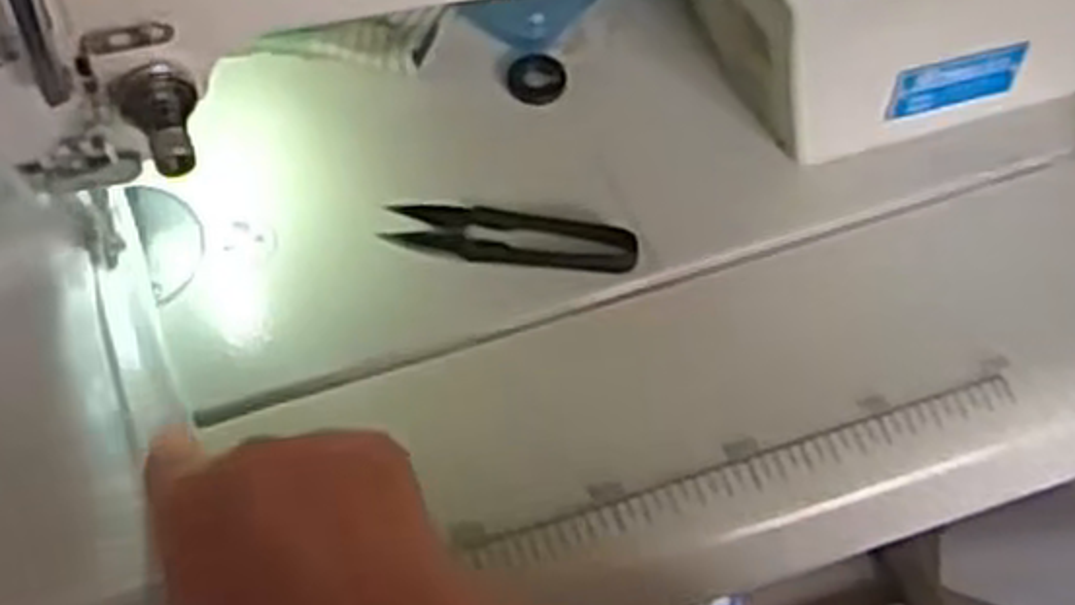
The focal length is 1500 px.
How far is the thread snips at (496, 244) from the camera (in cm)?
59.3
